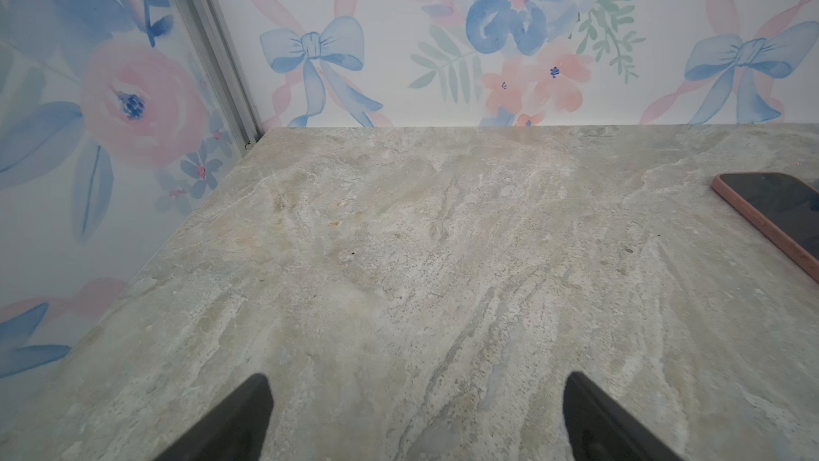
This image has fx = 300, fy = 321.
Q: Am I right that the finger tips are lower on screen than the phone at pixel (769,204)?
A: yes
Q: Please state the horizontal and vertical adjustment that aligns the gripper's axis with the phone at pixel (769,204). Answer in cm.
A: 32.5 cm to the right and 2.6 cm down
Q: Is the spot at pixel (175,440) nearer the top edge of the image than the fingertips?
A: no
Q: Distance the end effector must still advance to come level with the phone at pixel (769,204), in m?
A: 0.184 m
